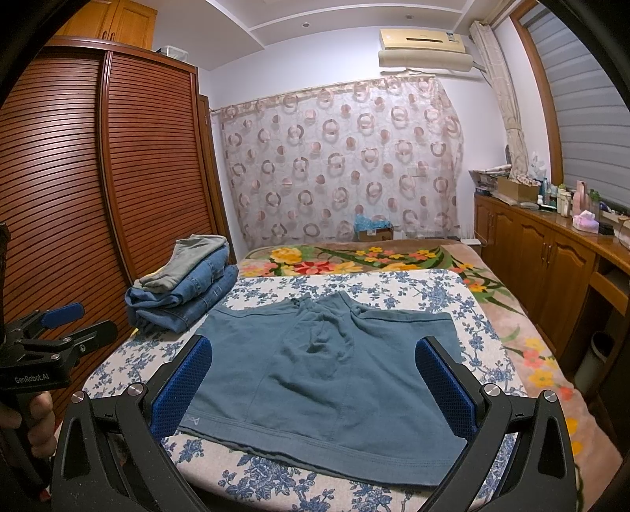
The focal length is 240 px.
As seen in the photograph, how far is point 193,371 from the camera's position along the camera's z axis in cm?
8.7

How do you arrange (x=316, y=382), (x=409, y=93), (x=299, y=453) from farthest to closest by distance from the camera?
(x=409, y=93)
(x=316, y=382)
(x=299, y=453)

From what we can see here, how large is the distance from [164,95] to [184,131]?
27.4 cm

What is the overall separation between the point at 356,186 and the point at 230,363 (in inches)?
80.29

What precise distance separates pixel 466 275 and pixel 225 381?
1.07 meters

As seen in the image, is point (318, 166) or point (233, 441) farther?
point (318, 166)

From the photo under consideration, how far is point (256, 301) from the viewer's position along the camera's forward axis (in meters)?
0.40

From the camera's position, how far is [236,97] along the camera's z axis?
6.497 feet

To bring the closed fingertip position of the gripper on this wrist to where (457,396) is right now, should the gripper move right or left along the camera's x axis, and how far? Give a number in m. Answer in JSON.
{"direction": "right", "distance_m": 0.049}

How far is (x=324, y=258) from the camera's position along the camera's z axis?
132.9cm

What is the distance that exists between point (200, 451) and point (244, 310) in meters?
0.23

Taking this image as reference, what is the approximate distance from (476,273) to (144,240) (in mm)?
1521

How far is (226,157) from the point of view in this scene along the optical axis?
221.9 cm

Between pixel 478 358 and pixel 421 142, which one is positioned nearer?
pixel 478 358

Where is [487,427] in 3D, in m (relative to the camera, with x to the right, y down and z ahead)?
(0.049, 0.043, 0.045)

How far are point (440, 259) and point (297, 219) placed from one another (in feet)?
4.71

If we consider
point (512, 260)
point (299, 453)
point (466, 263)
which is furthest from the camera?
point (512, 260)

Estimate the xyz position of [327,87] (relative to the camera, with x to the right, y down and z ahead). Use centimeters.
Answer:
(14.1, -166.9, 176.3)

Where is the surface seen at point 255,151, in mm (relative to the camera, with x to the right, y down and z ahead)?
(-533, -1168, 2129)

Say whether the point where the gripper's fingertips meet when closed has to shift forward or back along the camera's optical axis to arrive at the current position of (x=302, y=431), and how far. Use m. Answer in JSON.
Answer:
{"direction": "forward", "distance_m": 0.035}

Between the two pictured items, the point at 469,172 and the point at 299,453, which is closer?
the point at 299,453

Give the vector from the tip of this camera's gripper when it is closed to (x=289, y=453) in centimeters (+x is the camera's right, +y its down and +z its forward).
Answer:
(-1.8, 9.8, 1.8)

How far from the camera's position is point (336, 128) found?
189.7cm

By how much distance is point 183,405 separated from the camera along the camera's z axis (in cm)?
7.5

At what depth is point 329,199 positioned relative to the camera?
214.1cm

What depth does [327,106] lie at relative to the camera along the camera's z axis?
72.17 inches

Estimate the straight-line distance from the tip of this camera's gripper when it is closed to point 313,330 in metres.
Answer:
0.16
